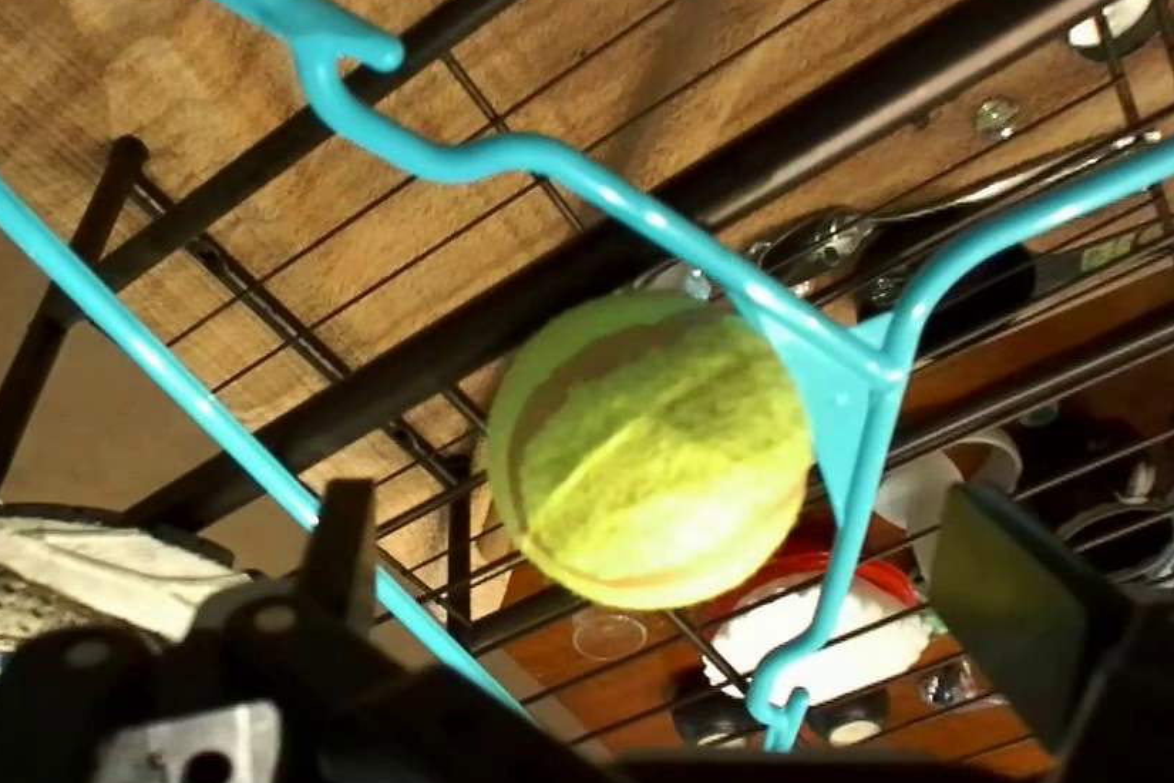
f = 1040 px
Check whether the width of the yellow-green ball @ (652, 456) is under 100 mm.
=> yes
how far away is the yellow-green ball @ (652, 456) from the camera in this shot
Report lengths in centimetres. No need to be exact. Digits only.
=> 19
